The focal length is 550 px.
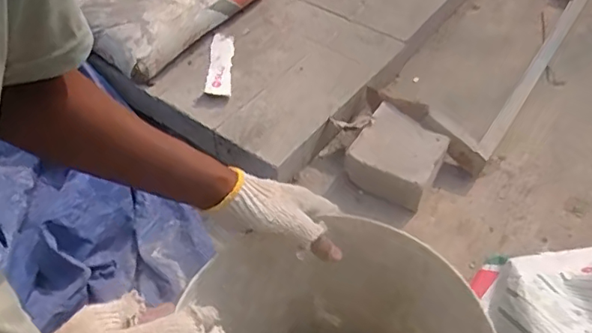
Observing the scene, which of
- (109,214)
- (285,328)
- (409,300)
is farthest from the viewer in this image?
(109,214)

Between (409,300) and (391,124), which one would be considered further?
(391,124)

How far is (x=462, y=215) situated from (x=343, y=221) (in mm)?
741

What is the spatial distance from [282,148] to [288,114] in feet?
0.474

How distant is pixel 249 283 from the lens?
0.662m

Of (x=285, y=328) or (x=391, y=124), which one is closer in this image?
(x=285, y=328)

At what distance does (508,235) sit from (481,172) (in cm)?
18.5

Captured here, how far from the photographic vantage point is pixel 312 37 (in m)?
1.731

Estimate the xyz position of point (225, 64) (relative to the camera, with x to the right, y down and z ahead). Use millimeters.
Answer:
(-194, -281, 1515)

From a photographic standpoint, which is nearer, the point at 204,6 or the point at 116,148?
the point at 116,148

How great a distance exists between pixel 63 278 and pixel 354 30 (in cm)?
107.4

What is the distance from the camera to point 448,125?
1.409 m

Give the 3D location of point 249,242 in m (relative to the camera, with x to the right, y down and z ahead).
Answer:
(-0.050, 0.083, 0.599)

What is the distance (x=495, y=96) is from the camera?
1483 mm

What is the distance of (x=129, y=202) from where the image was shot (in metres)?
1.292

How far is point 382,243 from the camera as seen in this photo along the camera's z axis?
1.978 feet

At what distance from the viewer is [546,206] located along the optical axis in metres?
1.274

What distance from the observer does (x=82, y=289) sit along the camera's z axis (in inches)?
45.32

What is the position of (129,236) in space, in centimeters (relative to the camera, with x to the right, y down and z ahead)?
(-39.8, 16.7, 130.7)

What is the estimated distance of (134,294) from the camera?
1.326ft

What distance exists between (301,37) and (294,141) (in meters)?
0.515

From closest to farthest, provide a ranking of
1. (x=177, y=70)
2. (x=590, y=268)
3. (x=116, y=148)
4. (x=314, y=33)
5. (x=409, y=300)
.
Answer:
(x=116, y=148) < (x=409, y=300) < (x=590, y=268) < (x=177, y=70) < (x=314, y=33)

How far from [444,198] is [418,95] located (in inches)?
15.93
